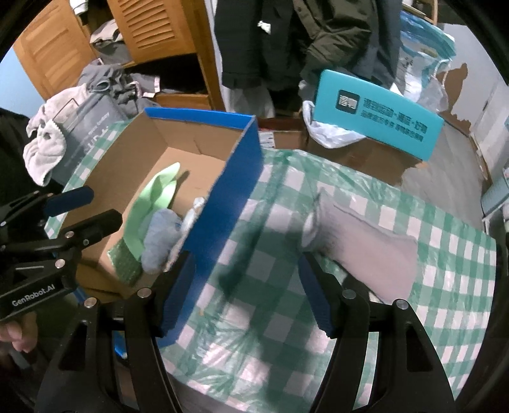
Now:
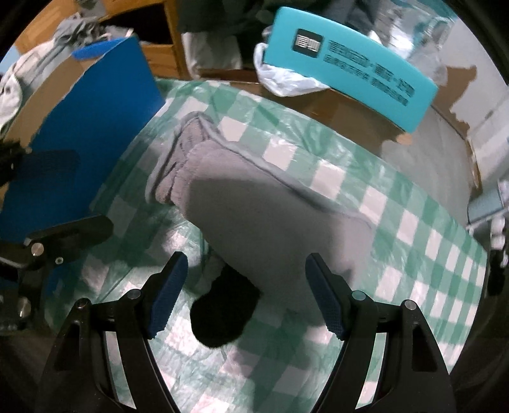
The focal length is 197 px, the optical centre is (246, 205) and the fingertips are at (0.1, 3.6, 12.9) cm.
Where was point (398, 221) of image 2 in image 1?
[429, 234]
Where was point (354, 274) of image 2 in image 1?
[409, 276]
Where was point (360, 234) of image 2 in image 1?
[410, 249]
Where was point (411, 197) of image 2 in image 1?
[435, 217]
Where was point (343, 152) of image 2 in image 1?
[393, 197]
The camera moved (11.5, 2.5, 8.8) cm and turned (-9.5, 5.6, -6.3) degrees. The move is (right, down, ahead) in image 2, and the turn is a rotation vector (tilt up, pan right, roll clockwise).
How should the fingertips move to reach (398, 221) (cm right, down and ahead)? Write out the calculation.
Same point in image 1: (429, 234)
Lens distortion: too large to triangulate
Estimated depth ≈ 17.4 cm
Right of the camera ≈ 17.4 cm
Down from the camera ≈ 1.9 cm
From the fingertips = (right, down, depth) − fingertips = (17.4, 1.9, 17.4) − (0.1, 3.6, 12.9) = (17.3, -1.7, 4.5) cm
Would closing now pinch that exact spot? no
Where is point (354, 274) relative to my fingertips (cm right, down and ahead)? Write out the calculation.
Same point in image 1: (409, 276)
Lens distortion: too large to triangulate
Estimated depth ≈ 15.4 cm
Right of the camera ≈ 10.0 cm
Down from the camera ≈ 6.4 cm
From the fingertips = (right, down, depth) − fingertips = (10.0, 6.4, 15.4) − (0.1, 3.6, 12.9) = (9.9, 2.8, 2.5) cm
Would closing now pinch that exact spot? no
